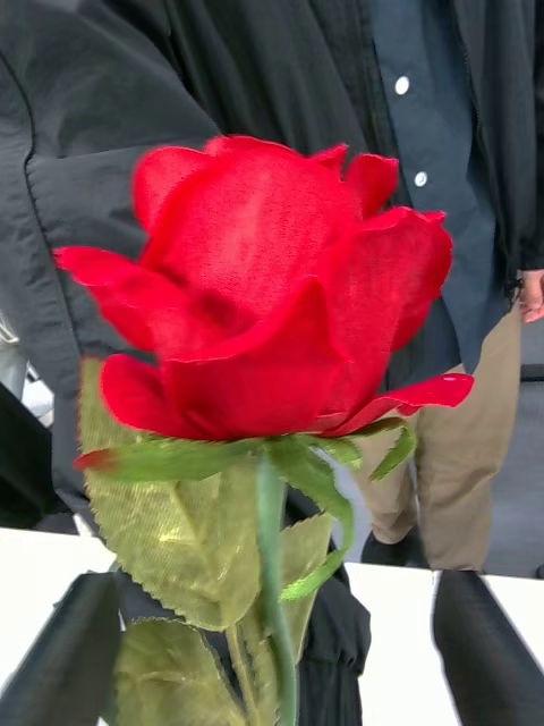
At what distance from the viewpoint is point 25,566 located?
648 millimetres

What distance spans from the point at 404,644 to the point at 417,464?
0.461 metres

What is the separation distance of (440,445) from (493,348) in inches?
8.66

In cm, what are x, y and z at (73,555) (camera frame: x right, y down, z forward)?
(-27.9, 27.5, 63.8)

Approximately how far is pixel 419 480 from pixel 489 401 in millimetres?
267

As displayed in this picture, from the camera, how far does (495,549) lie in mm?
1089

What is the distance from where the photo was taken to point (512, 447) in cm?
126.1

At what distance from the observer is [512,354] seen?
636 mm

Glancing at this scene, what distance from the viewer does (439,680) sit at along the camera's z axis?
401mm

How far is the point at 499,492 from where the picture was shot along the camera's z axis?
118.1 centimetres

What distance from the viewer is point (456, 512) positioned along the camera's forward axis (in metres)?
0.867

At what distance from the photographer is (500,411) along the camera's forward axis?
2.242 ft

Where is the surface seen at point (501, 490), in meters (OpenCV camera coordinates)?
(0.629, 0.338, 1.183)

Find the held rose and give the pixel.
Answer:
[266,323]
